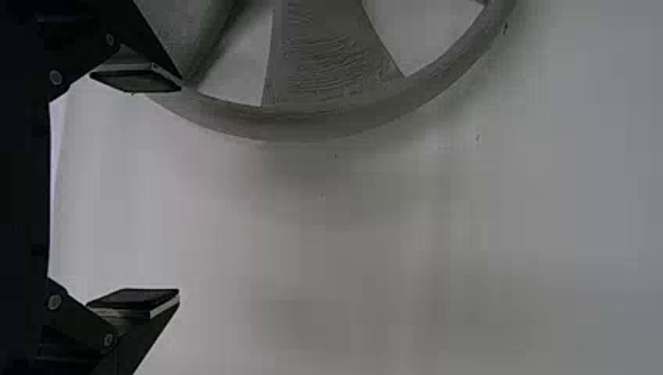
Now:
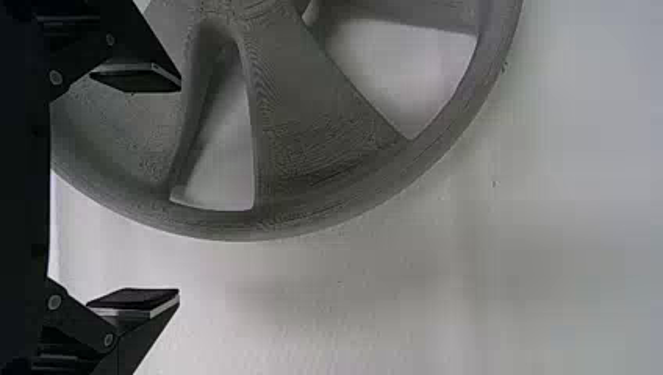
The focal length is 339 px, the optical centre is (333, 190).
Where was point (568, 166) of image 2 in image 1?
[545, 135]
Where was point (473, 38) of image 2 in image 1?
[480, 5]
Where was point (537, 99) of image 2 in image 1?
[529, 72]
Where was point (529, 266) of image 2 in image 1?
[494, 216]
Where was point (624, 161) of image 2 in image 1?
[593, 140]
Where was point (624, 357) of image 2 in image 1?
[559, 309]
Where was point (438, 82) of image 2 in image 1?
[446, 38]
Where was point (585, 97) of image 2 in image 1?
[571, 78]
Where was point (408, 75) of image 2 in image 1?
[420, 28]
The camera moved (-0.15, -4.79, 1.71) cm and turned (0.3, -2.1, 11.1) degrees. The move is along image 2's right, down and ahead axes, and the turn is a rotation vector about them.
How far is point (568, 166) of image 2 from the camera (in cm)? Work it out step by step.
Match in image 1: (545, 135)
Lens distortion: small
Without the rotation = (545, 135) rotated by (-0.3, 2.1, -11.1) degrees = (547, 94)
Parallax in y = 94 - 166 = -72 px
Pixels from centre = 94 - 190 = -96 px
Depth = (focal length * move down - pixels from centre * move ahead) / parallax = (339 * (-4.79) - (-96) * 1.71) / (-72) = (-1623.81 - (-164.16)) / (-72) = -1459.65 / (-72) = 20.3 cm
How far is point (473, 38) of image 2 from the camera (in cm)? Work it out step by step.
Match in image 1: (480, 5)
Lens distortion: small
Without the rotation = (480, 5) rotated by (-0.3, 2.1, -11.1) degrees = (455, -22)
Parallax in y = -22 - 38 = -60 px
Pixels from centre = -22 - 190 = -212 px
Depth = (focal length * move down - pixels from centre * move ahead) / parallax = (339 * (-4.79) - (-212) * 1.71) / (-60) = (-1623.81 - (-362.52)) / (-60) = -1261.29 / (-60) = 21.0 cm
